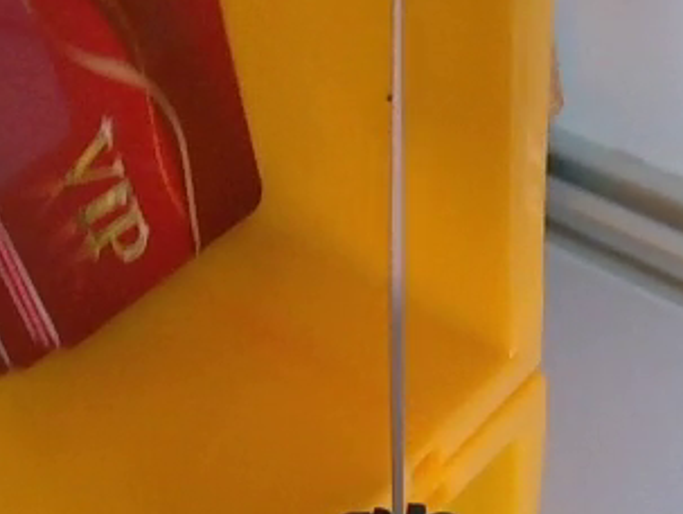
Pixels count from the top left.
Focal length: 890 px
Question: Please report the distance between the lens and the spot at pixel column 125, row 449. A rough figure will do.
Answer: 15 cm

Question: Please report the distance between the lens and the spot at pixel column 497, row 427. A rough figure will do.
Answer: 16 cm

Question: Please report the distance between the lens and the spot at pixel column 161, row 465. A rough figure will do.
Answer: 15 cm

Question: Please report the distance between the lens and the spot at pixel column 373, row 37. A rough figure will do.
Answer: 14 cm

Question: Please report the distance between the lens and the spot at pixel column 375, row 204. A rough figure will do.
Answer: 16 cm

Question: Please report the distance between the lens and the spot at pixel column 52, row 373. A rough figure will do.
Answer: 17 cm

